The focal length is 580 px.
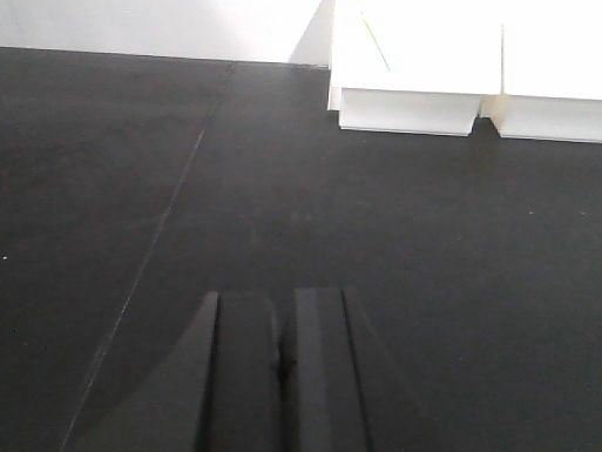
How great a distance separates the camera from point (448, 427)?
299mm

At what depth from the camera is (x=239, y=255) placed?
404mm

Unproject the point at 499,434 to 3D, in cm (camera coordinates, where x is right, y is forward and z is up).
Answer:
(9.7, 29.8, -10.2)

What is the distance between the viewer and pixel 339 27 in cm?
56.5

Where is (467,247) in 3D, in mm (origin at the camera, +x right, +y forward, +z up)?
(120, 428, -15)

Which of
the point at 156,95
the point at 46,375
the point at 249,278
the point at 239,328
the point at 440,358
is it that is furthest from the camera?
the point at 156,95

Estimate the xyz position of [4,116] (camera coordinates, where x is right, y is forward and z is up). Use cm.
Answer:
(-30.0, 57.5, 11.0)

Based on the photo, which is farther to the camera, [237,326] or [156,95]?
[156,95]

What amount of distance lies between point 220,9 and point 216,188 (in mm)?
354

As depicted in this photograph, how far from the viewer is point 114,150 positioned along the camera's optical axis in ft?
1.722

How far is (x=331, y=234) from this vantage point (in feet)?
1.415

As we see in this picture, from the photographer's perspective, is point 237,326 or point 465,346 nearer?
point 237,326

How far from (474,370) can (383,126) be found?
1.010ft

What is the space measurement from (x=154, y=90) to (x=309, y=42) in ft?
0.722

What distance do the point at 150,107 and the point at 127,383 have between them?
376mm

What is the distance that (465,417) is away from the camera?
304 millimetres

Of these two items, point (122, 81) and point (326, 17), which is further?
point (326, 17)

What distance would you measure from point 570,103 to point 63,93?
0.522 m

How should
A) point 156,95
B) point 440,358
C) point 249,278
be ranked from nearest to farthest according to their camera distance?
1. point 440,358
2. point 249,278
3. point 156,95

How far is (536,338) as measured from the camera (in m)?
0.355

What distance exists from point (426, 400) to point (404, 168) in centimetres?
25.5

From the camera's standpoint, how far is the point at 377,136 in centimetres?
57.5

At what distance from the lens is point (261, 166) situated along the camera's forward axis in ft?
1.681
